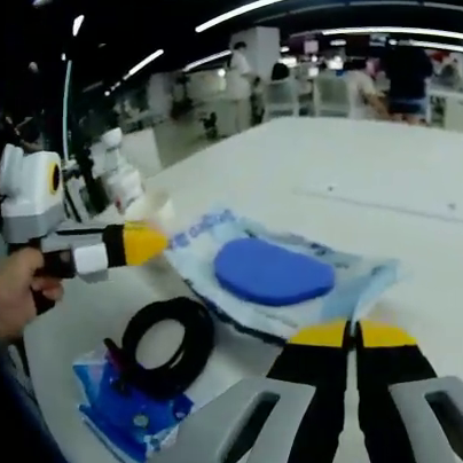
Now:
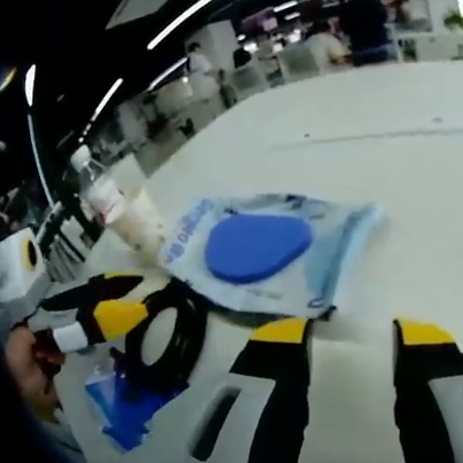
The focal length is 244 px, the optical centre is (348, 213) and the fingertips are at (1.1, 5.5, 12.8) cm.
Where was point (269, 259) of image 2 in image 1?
[288, 289]
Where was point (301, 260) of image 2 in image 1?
[322, 300]
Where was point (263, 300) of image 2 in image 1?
[276, 324]
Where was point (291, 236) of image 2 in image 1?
[313, 276]
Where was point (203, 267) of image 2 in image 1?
[209, 272]
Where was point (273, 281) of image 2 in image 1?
[289, 310]
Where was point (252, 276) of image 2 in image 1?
[266, 299]
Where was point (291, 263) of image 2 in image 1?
[311, 299]
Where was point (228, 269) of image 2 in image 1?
[240, 284]
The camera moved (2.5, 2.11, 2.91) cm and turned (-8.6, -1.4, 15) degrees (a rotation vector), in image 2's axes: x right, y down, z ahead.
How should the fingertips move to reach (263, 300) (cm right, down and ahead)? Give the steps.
Match in image 1: (276, 324)
Lens distortion: large, but it mostly cancels out here
Without the rotation = (276, 324) rotated by (8.6, 1.4, -15) degrees = (311, 295)
Disparity in x = 311 - 263 = 48 px
Pixels from centre = 311 - 348 = -37 px
Depth = (focal length * move right - pixels from centre * move ahead) / disparity = (244 * 2.5 - (-37) * 2.91) / 48 = (610 - (-107.67)) / 48 = 717.67 / 48 = 15.0 cm
Right of the camera ~ -5.7 cm
Down from the camera ~ 5.9 cm
Offset = (right, down, depth) - fingertips = (-5.7, 5.9, 15.0) - (1.1, 5.5, 12.8) = (-6.8, 0.4, 2.2) cm
Would closing now pinch that exact spot? no
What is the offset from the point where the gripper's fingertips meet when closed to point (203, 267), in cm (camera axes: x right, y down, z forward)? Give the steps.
Match in image 1: (209, 272)
Lens distortion: too large to triangulate
Estimated depth ~ 19.3 cm
Right of the camera ~ -13.4 cm
Down from the camera ~ 5.0 cm
Offset = (right, down, depth) - fingertips = (-13.4, 5.0, 19.3) - (1.1, 5.5, 12.8) = (-14.5, -0.5, 6.5) cm
Would closing now pinch that exact spot? no
